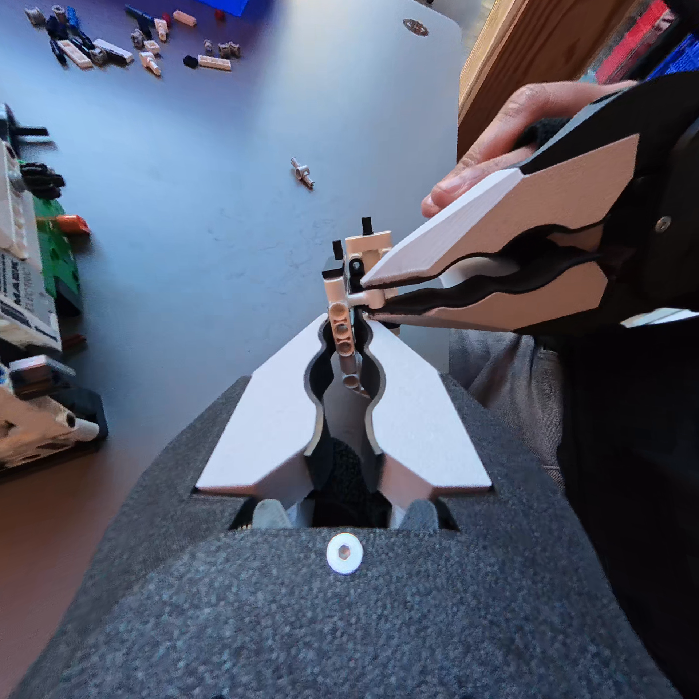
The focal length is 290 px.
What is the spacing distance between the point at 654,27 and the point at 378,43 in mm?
3958

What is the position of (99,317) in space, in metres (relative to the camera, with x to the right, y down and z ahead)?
(-0.124, -0.016, 0.146)

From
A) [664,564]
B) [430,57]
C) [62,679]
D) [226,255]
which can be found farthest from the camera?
[430,57]

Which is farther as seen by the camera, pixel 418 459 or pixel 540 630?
pixel 418 459

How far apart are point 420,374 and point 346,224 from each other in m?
0.155

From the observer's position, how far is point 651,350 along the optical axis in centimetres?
25.4

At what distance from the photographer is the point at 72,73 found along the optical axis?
0.199m

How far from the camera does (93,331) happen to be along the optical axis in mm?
143

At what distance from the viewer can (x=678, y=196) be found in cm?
10.6

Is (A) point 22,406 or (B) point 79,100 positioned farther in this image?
(B) point 79,100

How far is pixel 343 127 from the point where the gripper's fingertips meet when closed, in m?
0.205

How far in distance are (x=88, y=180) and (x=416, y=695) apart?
25.5 centimetres

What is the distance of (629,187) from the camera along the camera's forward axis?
0.110m

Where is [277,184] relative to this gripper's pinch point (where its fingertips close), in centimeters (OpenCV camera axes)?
(-5.2, -10.4, 5.7)

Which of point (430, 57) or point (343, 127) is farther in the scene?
point (430, 57)

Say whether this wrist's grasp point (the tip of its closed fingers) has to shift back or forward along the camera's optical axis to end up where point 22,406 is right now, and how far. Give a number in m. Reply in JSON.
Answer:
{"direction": "back", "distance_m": 0.067}

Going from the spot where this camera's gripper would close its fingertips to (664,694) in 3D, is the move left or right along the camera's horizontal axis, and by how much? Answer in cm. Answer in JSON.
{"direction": "right", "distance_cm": 4.2}

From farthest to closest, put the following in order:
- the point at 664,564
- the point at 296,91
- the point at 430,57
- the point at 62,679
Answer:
the point at 430,57 → the point at 296,91 → the point at 664,564 → the point at 62,679

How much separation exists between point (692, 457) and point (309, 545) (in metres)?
0.292

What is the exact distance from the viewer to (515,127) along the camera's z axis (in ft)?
0.408

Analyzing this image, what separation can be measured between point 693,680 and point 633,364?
0.217 meters

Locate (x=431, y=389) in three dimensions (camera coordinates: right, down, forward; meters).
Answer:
(0.026, 0.012, 0.091)

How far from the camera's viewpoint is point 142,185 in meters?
0.181

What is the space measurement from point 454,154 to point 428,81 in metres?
0.121

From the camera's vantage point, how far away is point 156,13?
0.247 m

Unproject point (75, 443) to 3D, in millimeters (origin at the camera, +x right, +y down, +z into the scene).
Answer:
(-110, 38, 118)

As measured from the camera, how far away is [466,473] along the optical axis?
67 mm
